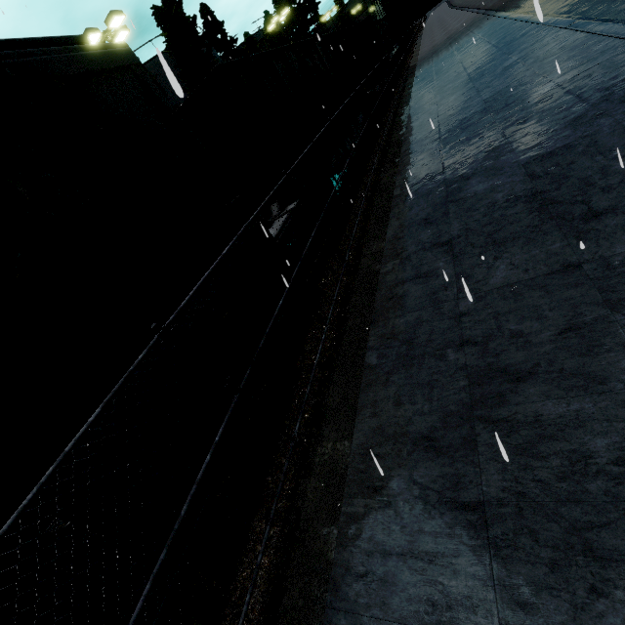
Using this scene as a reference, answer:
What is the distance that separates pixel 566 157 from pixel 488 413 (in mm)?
4474

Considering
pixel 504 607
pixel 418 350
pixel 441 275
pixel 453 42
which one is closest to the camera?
pixel 504 607

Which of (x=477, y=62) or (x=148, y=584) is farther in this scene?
(x=477, y=62)

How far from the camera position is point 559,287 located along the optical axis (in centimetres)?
327

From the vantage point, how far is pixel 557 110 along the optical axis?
6.01m

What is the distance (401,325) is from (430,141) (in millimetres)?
7554

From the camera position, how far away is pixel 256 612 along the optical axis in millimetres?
2924

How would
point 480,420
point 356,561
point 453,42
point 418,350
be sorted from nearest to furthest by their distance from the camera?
point 356,561 < point 480,420 < point 418,350 < point 453,42

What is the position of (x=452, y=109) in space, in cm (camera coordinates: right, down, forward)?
(455, -659, 1016)

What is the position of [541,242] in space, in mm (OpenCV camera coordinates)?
(2824, -861, 3854)

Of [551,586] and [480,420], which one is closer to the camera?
[551,586]

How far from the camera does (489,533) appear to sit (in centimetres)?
221

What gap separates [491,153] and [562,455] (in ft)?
20.2

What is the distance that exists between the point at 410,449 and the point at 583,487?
1.25 meters

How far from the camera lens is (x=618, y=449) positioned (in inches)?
83.6

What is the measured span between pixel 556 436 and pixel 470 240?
3.13m

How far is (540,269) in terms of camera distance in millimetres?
3578

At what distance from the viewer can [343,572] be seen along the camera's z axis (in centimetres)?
256

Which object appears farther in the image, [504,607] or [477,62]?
[477,62]

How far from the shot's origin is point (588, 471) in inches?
84.0

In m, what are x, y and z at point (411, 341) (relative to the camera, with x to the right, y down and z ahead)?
(1.25, 0.36, 3.95)

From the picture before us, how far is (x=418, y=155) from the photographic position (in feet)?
29.2

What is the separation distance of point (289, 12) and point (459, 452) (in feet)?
194
